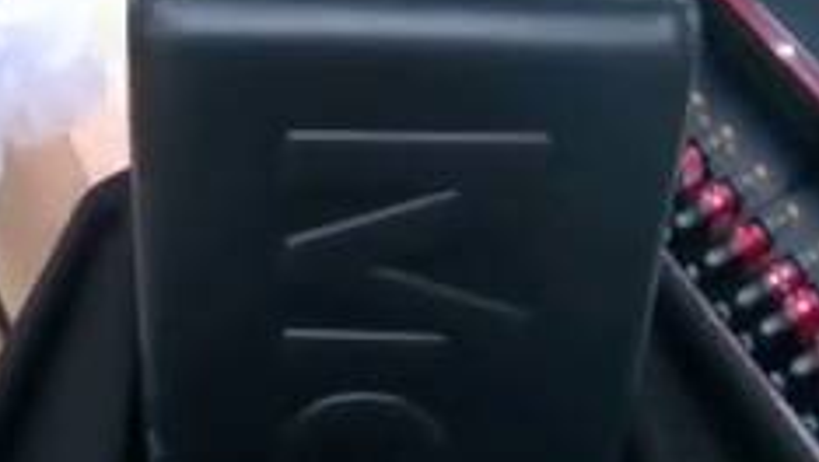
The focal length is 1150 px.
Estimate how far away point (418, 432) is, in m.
0.079
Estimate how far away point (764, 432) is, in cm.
8.8
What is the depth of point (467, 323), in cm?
7.5
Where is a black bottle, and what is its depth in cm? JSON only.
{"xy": [411, 19], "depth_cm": 6.7}
